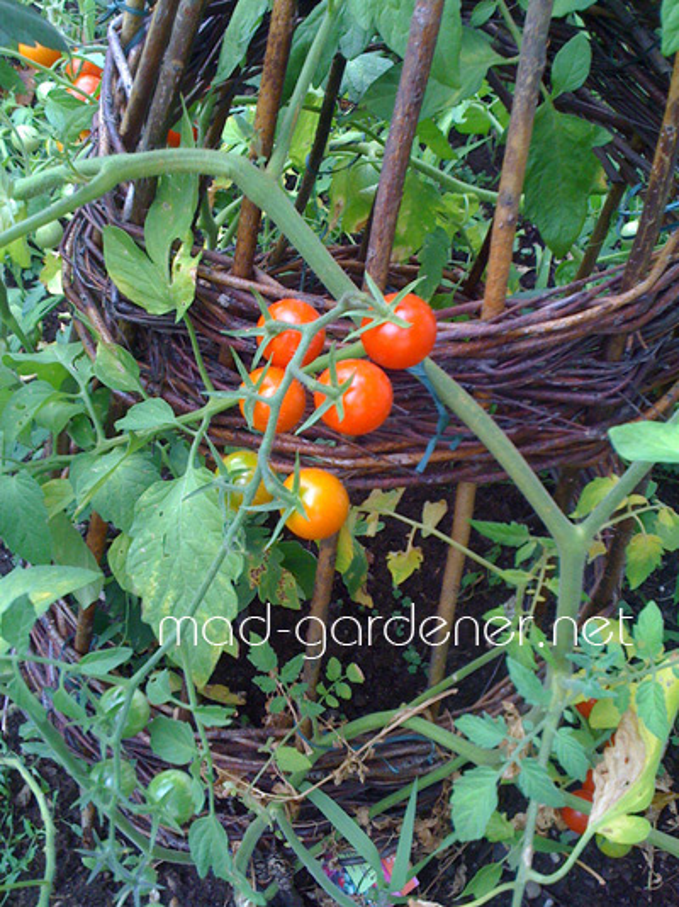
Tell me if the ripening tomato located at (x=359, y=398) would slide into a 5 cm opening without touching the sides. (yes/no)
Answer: yes
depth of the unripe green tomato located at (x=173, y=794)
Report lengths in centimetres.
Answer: 51 cm
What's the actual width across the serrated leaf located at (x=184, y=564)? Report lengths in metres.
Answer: 0.05 m
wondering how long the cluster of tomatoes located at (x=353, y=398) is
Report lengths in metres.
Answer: 0.10 m
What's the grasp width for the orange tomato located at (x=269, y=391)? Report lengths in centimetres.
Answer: 3 cm
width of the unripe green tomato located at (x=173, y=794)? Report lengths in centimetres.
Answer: 2 cm
